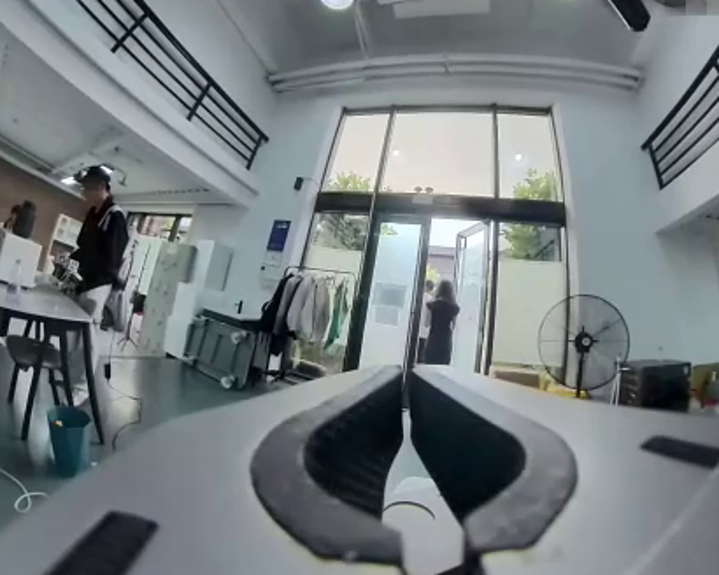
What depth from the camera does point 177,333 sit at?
3.431 m

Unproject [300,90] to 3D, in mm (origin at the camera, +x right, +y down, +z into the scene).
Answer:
(-1252, -3651, 4125)

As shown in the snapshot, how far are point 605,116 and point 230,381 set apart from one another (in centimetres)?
609.0

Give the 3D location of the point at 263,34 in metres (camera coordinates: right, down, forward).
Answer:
(-1.842, -4.146, 3.162)

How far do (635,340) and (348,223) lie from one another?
155.81 inches

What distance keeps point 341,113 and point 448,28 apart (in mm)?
2389

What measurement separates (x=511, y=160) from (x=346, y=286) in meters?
2.852

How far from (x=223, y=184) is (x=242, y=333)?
2.106 metres

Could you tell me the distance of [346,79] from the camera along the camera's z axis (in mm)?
3477

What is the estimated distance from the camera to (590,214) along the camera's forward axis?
2342 millimetres

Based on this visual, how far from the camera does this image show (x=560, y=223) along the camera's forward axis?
2635mm

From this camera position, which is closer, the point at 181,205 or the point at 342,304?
the point at 342,304

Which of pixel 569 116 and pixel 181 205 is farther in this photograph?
pixel 181 205

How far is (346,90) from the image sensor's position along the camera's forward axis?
12.534 feet

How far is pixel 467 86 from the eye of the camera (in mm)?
3026

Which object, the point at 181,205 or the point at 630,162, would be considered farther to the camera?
the point at 181,205

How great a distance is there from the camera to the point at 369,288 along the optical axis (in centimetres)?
344.9

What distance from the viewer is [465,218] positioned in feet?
10.109

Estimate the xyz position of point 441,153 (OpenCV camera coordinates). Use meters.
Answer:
(1.160, -1.932, 3.351)

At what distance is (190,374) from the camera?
9.834 ft

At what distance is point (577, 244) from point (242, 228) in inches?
182.05
